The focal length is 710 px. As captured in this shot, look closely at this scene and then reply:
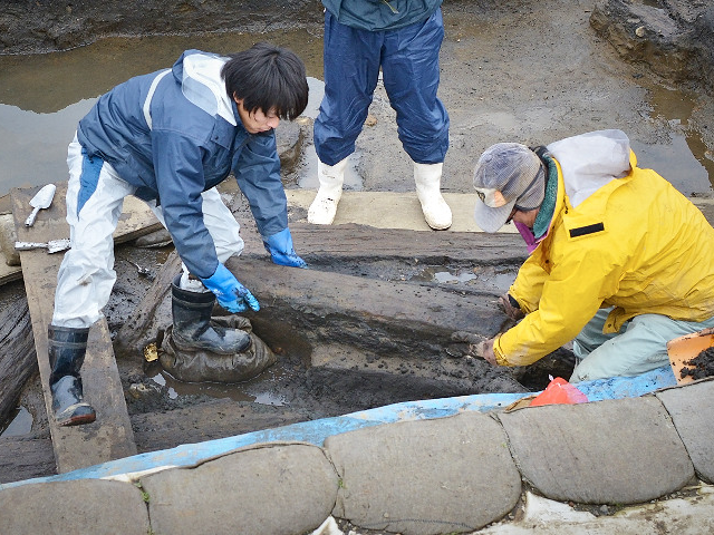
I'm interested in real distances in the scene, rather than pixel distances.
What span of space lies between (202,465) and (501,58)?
212 inches

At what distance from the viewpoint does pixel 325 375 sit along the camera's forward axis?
3.33m

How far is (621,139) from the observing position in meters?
2.51

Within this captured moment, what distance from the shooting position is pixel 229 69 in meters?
2.61

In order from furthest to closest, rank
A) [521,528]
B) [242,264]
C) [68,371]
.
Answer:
[242,264] → [68,371] → [521,528]

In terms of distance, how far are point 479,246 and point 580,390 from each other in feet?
4.11

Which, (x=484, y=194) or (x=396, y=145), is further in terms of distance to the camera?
(x=396, y=145)

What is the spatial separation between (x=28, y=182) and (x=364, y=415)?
3.63 m

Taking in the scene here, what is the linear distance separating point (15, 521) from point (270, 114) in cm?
155

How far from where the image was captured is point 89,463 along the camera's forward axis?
2.73 m

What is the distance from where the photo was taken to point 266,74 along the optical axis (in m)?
2.55

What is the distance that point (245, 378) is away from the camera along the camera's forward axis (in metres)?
3.46

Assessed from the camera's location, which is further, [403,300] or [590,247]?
[403,300]

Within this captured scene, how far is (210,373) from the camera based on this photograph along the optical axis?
340 centimetres

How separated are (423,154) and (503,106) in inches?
71.1

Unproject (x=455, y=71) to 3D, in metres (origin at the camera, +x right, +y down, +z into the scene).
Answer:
(0.88, -1.74, 6.33)

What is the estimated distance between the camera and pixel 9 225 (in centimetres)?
391

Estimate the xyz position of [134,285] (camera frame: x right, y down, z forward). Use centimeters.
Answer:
(-127, 10, 408)

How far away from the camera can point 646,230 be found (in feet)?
8.17

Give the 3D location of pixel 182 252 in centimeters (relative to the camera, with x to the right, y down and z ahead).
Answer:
(-70, -6, 288)

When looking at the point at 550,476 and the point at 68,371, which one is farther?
the point at 68,371

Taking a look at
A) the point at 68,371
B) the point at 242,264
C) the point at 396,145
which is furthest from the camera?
the point at 396,145

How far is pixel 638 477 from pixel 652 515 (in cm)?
11
